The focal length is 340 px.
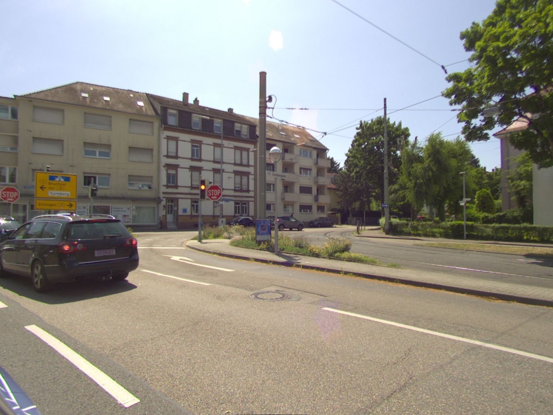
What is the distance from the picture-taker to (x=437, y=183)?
94.2ft

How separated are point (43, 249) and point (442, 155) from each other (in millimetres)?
28934

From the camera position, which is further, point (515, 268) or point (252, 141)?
point (252, 141)

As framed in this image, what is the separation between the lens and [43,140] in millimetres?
33171

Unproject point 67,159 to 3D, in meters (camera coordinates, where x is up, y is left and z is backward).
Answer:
(4.57, 20.66, -33.90)

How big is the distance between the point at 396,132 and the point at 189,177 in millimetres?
24806

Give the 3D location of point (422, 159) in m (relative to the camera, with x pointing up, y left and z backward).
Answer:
(4.02, -12.48, -29.61)

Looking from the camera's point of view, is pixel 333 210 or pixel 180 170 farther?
pixel 333 210

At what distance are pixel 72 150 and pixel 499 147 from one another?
4781cm

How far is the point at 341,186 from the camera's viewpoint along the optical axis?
209 feet

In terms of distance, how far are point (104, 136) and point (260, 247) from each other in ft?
95.7

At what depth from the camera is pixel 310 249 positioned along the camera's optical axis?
12405mm

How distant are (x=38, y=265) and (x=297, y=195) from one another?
44024mm

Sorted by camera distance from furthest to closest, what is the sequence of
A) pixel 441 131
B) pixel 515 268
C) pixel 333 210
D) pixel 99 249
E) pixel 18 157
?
pixel 333 210 → pixel 18 157 → pixel 441 131 → pixel 515 268 → pixel 99 249

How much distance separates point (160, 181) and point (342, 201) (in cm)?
4103

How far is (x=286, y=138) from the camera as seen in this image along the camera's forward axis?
51842mm

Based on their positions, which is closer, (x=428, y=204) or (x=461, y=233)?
(x=461, y=233)

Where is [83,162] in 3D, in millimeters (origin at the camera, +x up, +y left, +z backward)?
(4411, 19461, -34585)

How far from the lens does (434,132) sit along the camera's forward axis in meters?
28.3

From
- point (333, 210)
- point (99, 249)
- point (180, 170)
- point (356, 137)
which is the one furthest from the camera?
point (333, 210)

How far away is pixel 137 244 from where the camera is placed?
7573mm

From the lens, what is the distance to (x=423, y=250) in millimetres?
17367

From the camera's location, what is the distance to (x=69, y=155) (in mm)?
34033
